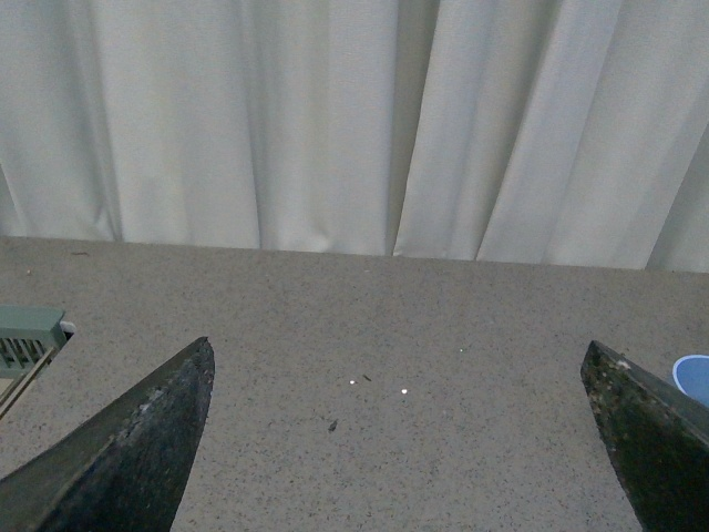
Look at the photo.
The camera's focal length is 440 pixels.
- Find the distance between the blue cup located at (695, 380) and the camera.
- 368 mm
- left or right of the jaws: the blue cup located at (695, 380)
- right
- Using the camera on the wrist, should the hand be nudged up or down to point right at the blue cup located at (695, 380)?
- down
